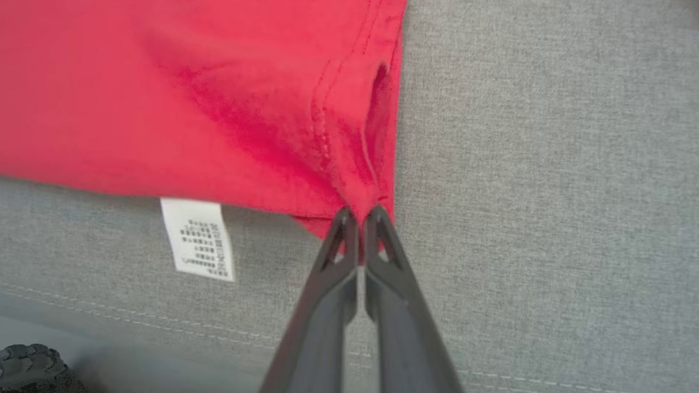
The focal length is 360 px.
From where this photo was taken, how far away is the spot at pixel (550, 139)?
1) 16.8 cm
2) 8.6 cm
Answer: 1
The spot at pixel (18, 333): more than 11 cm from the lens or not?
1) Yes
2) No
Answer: 1
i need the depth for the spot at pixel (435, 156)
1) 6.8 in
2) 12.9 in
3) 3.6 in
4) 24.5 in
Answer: 1
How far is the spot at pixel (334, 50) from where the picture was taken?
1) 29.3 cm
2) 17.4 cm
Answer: 2
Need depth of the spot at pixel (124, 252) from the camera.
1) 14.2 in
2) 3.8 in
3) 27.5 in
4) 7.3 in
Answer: 4
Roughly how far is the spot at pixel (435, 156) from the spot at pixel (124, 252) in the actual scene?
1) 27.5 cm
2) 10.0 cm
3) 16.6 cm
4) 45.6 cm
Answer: 3
